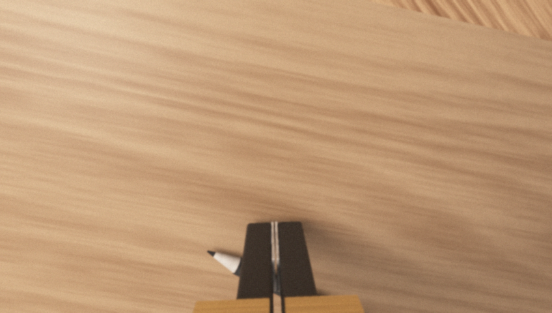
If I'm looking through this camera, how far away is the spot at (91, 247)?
Around 169 millimetres.
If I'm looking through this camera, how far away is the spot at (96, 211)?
Around 165 millimetres.
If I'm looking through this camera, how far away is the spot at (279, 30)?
Around 147 millimetres.
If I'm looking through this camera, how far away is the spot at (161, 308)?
Around 178 millimetres.
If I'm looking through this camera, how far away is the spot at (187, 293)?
Around 176 millimetres.
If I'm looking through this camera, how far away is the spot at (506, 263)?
Around 174 millimetres.
